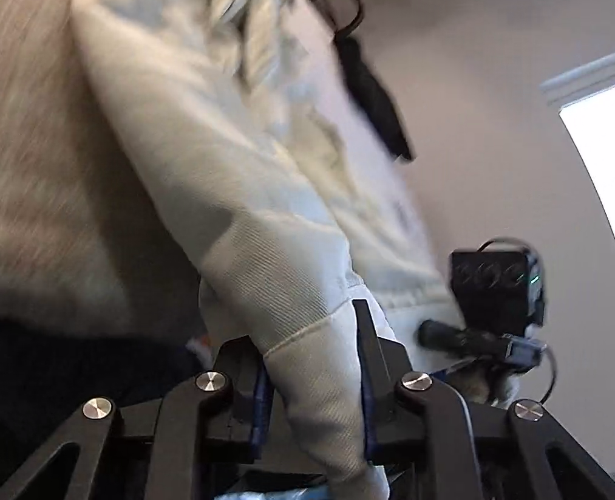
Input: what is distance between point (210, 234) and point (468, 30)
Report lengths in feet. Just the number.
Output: 6.3
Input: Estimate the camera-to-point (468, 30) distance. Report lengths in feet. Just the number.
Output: 4.9
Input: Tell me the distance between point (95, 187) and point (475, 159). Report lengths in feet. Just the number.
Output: 5.0
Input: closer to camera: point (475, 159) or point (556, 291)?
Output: point (556, 291)
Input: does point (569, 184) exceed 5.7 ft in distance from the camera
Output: no
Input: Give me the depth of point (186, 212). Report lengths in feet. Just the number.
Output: 0.3
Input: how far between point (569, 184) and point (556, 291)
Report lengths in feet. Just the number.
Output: 1.4
